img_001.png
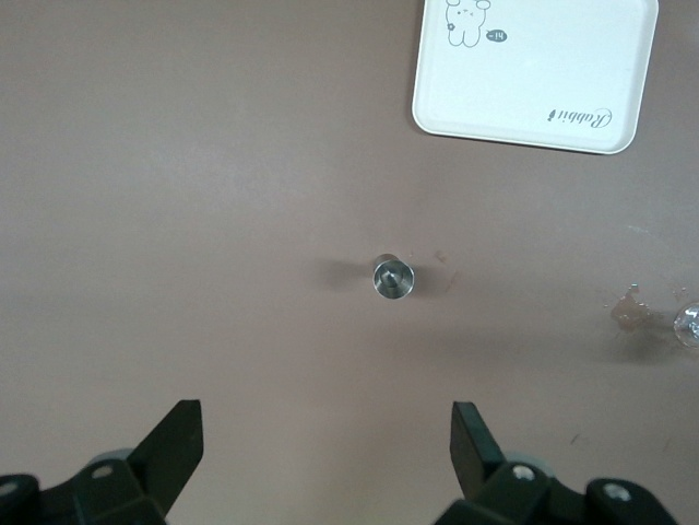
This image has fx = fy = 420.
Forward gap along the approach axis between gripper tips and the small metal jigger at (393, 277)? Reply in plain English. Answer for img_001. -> Along the gripper's pointing direction, the small metal jigger at (393, 277) lies ahead of the fingertips by 13.5 inches.
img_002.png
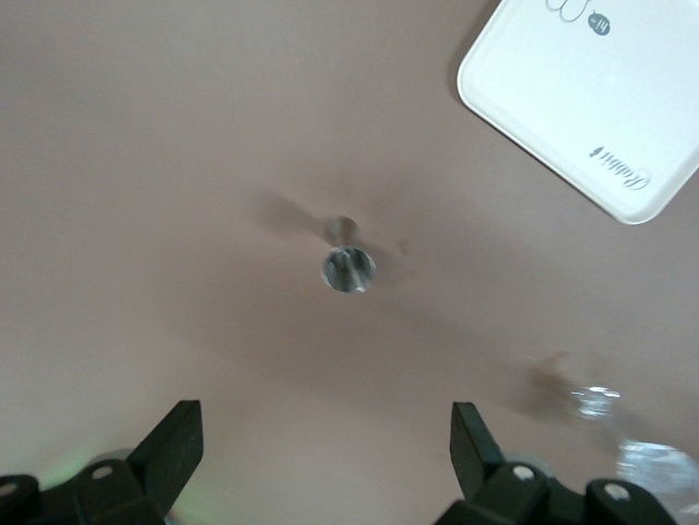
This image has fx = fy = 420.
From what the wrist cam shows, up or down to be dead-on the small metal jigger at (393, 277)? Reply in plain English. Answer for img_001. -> To point right at the small metal jigger at (393, 277), the image-frame shift for the gripper is up.
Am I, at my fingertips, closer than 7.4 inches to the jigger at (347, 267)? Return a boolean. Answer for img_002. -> False
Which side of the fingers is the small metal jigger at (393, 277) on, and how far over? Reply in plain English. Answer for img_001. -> For the fingers to line up with the small metal jigger at (393, 277), the hand should shift 2.3 inches right.
